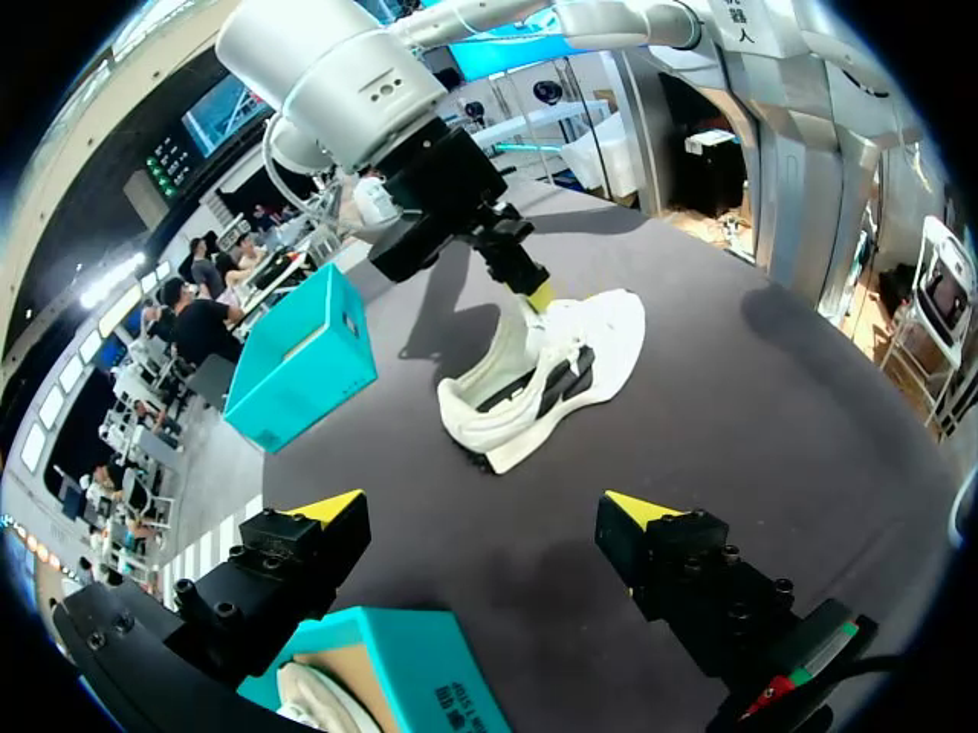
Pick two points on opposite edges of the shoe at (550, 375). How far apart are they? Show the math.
Physical span ≈ 13.1 cm
Edges: (508, 315), (574, 410)
Span in pixels = √((574 − 508)² + (410 − 315)²) = 116 px
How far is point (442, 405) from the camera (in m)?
0.316
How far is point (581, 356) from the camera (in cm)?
34.0
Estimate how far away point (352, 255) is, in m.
2.357
